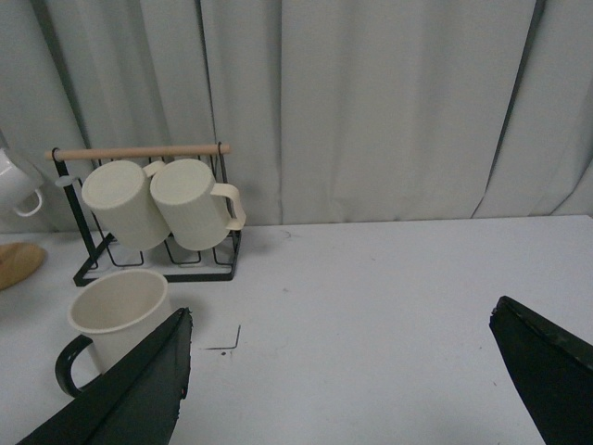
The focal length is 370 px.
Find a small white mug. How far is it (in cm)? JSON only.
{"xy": [188, 197], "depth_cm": 42.4}
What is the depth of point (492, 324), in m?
0.101
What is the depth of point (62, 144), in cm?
53.0
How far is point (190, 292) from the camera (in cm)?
50.6
